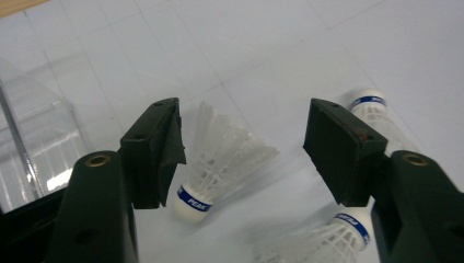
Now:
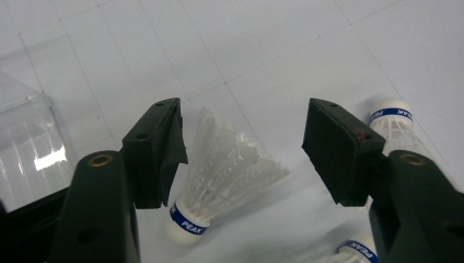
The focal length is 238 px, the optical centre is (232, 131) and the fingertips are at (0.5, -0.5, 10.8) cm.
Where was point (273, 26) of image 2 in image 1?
[261, 34]
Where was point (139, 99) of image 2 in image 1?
[147, 101]
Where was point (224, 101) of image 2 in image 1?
[221, 99]
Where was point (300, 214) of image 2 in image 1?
[293, 194]
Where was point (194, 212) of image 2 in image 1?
[198, 191]
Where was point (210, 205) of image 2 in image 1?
[212, 183]
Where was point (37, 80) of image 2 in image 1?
[59, 89]
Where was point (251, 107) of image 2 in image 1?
[245, 103]
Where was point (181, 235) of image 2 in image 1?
[187, 212]
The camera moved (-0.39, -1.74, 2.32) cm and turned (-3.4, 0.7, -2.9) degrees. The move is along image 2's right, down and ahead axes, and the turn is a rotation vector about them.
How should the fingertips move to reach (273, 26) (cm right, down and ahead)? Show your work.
Match in image 1: (261, 34)
Lens distortion: small
With the camera's turn undone = (261, 34) rotated by (3.4, -0.7, 2.9) degrees = (264, 19)
Shift in x = 264 - 273 = -9 px, too small to triangulate
Estimated depth ≈ 19.5 cm
Right of the camera = (x - centre x) * depth / focal length = (273 - 232) * 19.5 / 238 = 3.4 cm
Down from the camera = (y - centre y) * depth / focal length = (26 - 131) * 19.5 / 238 = -8.6 cm
From the fingertips = (right, down, depth) - fingertips = (3.4, -8.6, 19.5) - (0.5, -0.5, 10.8) = (2.9, -8.1, 8.7) cm
Between the fingers? no
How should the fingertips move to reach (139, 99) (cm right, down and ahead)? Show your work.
Match in image 1: (147, 101)
Lens distortion: small
With the camera's turn undone = (147, 101) rotated by (3.4, -0.7, 2.9) degrees = (145, 82)
Shift in y = 82 - 99 = -17 px
Pixels from centre = 82 - 131 = -49 px
Depth = (focal length * move down - pixels from centre * move ahead) / shift = (238 * (-1.74) - (-49) * 2.32) / (-17) = (-414.12 - (-113.68)) / (-17) = -300.44 / (-17) = 17.7 cm
Right of the camera = (x - centre x) * depth / focal length = (139 - 232) * 17.7 / 238 = -6.9 cm
Down from the camera = (y - centre y) * depth / focal length = (99 - 131) * 17.7 / 238 = -2.4 cm
From the fingertips = (right, down, depth) - fingertips = (-6.9, -2.4, 17.7) - (0.5, -0.5, 10.8) = (-7.4, -1.9, 6.9) cm
Between the fingers? no
